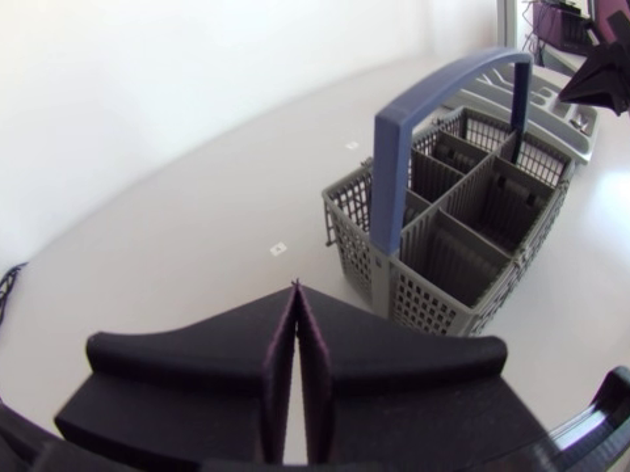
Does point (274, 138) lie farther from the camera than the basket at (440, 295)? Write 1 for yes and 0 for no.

1

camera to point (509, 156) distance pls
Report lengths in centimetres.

Roughly 26.7 cm from the viewpoint.

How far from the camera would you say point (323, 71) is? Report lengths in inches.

Roughly 26.5 in.

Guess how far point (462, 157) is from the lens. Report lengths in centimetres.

Roughly 27.8 cm from the viewpoint.

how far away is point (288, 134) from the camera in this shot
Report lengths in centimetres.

It's roughly 55.6 cm from the lens.

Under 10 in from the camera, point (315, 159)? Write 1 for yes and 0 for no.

0

